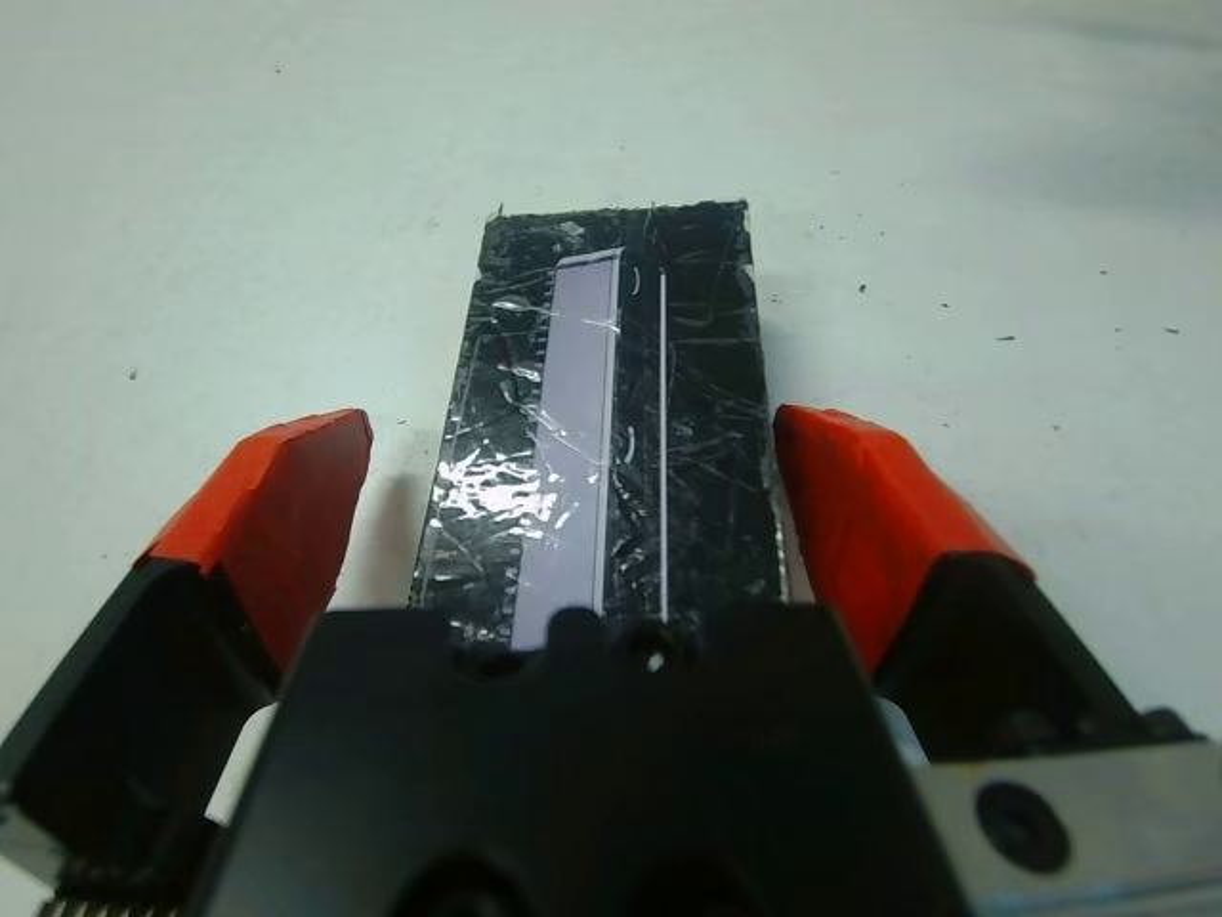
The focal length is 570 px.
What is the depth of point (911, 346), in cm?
15.0
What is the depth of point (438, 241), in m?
0.179
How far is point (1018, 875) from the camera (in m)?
0.043
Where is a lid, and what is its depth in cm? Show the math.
Position in the image: (602, 440)
Edges: (444, 436), (770, 415)
Span in the image = sqrt((770 - 444)^2 + (436 - 415)^2) = 327 px
True span: about 6.3 cm
Distance = focal length * true span / span in the image = 570 * 6.3 / 327 = 11.0 cm
